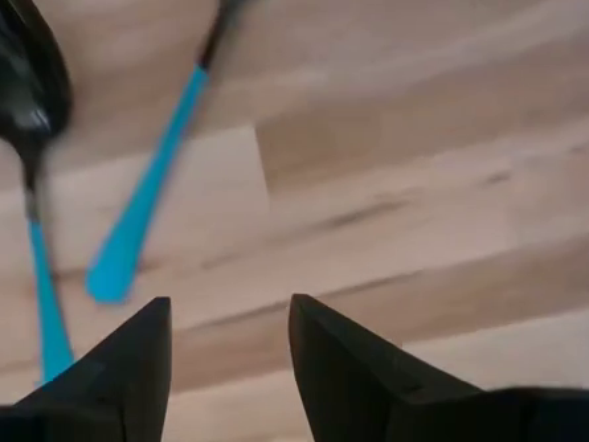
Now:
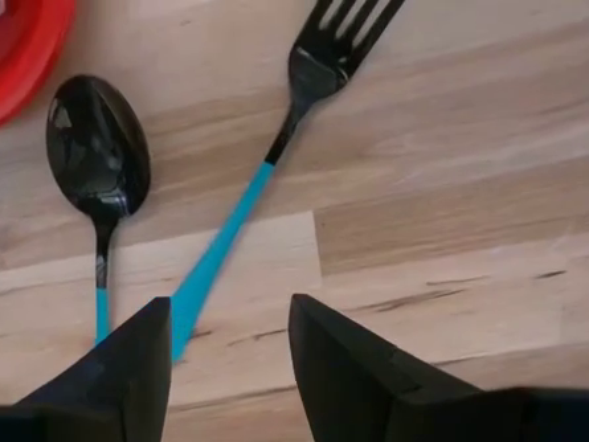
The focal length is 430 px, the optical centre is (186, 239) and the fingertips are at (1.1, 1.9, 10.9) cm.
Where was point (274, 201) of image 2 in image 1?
[211, 114]
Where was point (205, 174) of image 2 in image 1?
[133, 87]
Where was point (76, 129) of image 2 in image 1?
out of view
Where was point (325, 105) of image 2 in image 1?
out of view
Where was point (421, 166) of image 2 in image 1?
[364, 66]
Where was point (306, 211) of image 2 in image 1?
[246, 124]
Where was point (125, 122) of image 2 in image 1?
[32, 23]
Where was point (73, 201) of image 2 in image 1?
out of view
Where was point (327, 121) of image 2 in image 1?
[262, 16]
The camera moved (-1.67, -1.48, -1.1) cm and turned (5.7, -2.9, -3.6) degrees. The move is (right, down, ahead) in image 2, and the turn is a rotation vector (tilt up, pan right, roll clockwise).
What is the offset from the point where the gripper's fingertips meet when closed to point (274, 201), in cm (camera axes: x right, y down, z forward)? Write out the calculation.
Match in image 1: (211, 114)
Lens distortion: small
Corrected for the turn = (211, 114) rotated by (-5.7, 2.9, 3.6) degrees = (238, 161)
Disparity in y = 161 − 201 = -40 px
Pixels from centre = 161 − 239 = -78 px
Depth = (focal length × move down − pixels from centre × move ahead) ÷ disparity = (430 × (-1.48) − (-78) × (-1.1)) ÷ (-40) = (-636.4 − 85.8) ÷ (-40) = -722.2 ÷ (-40) = 18.1 cm
Right of the camera = (x − centre x) × depth ÷ focal length = (274 − 186) × 18.1 ÷ 430 = 3.7 cm
Down from the camera = (y − centre y) × depth ÷ focal length = (201 − 239) × 18.1 ÷ 430 = -1.6 cm
Offset = (right, down, depth) − fingertips = (3.7, -1.6, 18.1) − (1.1, 1.9, 10.9) = (2.6, -3.5, 7.2) cm
Would the fingertips close on that exact spot? no
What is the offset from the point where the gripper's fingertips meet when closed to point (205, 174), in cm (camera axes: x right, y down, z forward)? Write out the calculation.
Match in image 1: (133, 87)
Lens distortion: small
Corrected for the turn = (133, 87) rotated by (-5.7, 2.9, 3.6) degrees = (164, 132)
Disparity in y = 132 − 174 = -42 px
Pixels from centre = 132 − 239 = -107 px
Depth = (focal length × move down − pixels from centre × move ahead) ÷ disparity = (430 × (-1.48) − (-107) × (-1.1)) ÷ (-42) = (-636.4 − 117.7) ÷ (-42) = -754.1 ÷ (-42) = 18.0 cm
Right of the camera = (x − centre x) × depth ÷ focal length = (205 − 186) × 18.0 ÷ 430 = 0.8 cm
Down from the camera = (y − centre y) × depth ÷ focal length = (174 − 239) × 18.0 ÷ 430 = -2.7 cm
Offset = (right, down, depth) − fingertips = (0.8, -2.7, 18.0) − (1.1, 1.9, 10.9) = (-0.3, -4.6, 7.1) cm
Would the fingertips close on that exact spot? no
